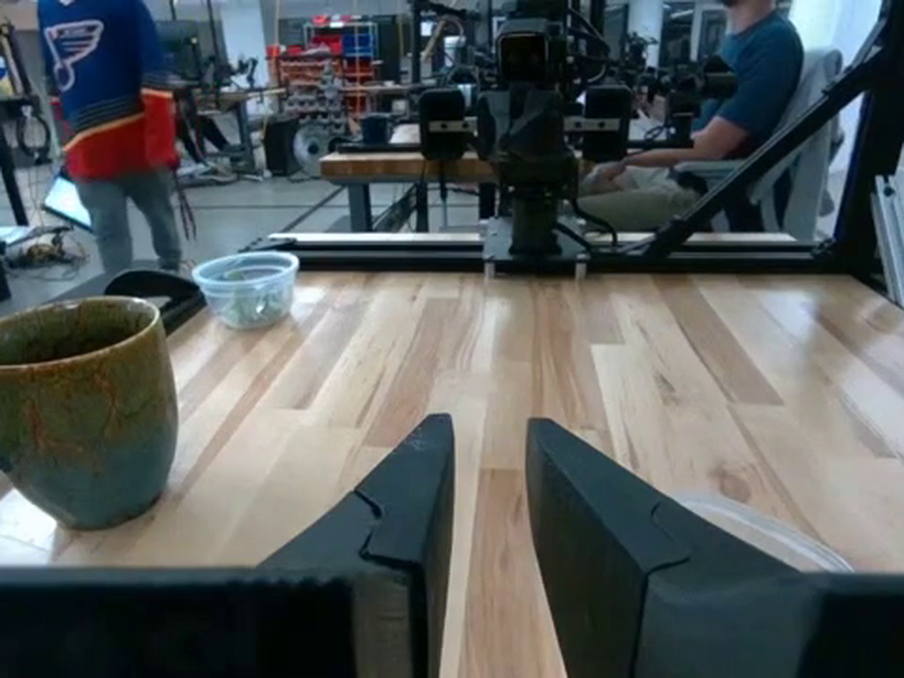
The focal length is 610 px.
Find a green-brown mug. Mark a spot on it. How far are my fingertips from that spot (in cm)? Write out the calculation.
Where the fingertips would meet: at (498, 450), depth: about 11.0 cm
Green-brown mug: at (66, 370), depth: about 28.9 cm
Forward = object depth - fingertip depth = 28.9 - 11.0 = 17.9 cm
Right of the fingertips: about -18.9 cm
Down from the fingertips: about -0.6 cm
Total distance = sqrt(forward^2 + right^2 + down^2) = sqrt(17.9^2 + (-18.9)^2 + (-0.6)^2) = 26.0 cm
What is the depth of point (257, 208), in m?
4.150
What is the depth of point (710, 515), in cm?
34.7
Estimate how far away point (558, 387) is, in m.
0.486
